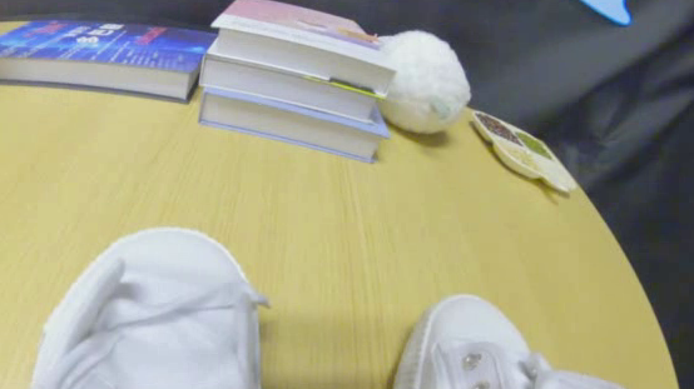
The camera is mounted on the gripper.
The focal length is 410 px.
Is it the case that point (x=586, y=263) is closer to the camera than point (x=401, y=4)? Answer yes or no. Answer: yes
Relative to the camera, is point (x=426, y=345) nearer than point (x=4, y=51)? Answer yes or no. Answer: yes
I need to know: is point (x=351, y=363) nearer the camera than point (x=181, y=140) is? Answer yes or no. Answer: yes
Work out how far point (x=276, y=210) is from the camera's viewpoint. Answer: 0.273 m
